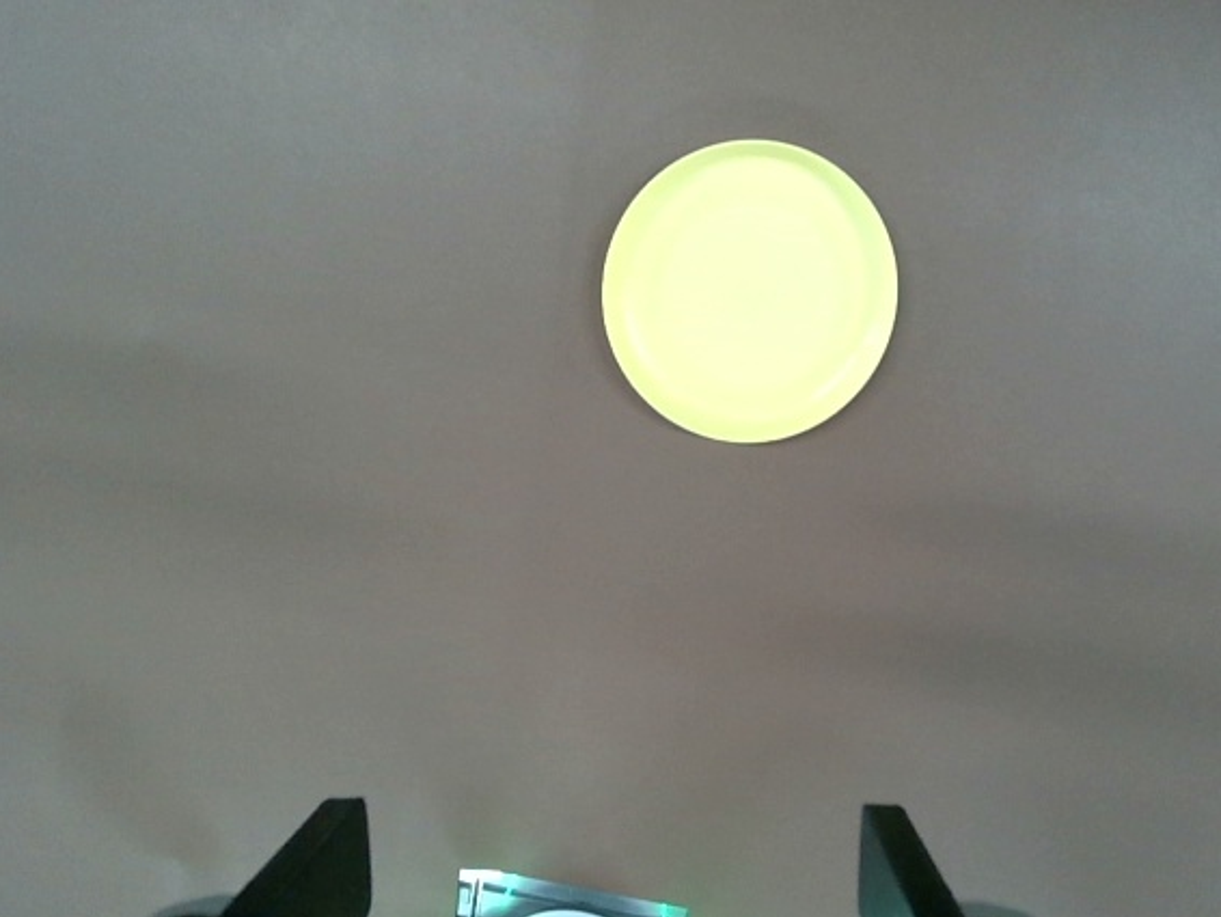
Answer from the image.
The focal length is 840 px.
The yellow plate: how wide? Answer: ~185 mm
